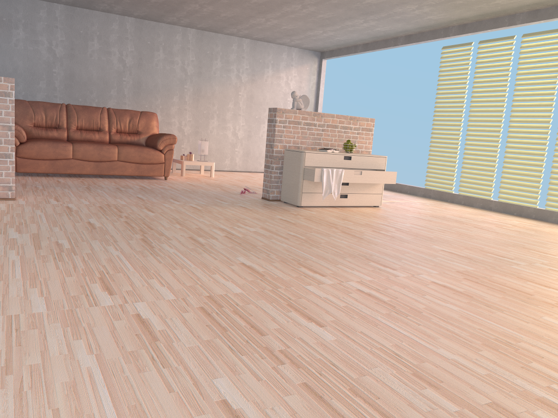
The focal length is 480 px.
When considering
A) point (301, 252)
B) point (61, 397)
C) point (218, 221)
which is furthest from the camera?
point (218, 221)

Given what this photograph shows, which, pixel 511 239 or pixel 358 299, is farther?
pixel 511 239

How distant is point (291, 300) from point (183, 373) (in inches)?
32.9

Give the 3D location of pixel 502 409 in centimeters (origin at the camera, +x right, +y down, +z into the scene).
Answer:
(66, 60, 143)

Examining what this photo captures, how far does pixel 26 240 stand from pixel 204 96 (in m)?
6.20

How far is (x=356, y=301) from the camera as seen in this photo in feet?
7.53

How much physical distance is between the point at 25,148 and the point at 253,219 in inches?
135

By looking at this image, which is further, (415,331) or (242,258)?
(242,258)

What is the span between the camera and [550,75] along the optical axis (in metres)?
5.65

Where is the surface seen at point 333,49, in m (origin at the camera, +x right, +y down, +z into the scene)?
(1.04, -3.07, 9.27)

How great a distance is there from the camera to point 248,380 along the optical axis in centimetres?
148

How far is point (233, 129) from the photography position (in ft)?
29.8

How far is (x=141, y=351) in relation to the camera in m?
1.61

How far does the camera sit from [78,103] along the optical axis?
7.73 m

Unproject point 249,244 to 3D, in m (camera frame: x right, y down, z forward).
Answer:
(-0.20, 0.24, 3.30)

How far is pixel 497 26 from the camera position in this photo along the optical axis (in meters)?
6.22

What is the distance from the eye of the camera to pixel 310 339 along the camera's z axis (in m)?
1.82

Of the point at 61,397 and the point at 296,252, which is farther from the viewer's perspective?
the point at 296,252

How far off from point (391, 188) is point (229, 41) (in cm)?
394

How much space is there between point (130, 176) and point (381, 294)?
213 inches

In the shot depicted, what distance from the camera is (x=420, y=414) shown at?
137 centimetres

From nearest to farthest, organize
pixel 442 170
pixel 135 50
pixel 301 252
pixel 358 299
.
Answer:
1. pixel 358 299
2. pixel 301 252
3. pixel 442 170
4. pixel 135 50

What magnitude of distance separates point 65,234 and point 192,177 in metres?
4.39
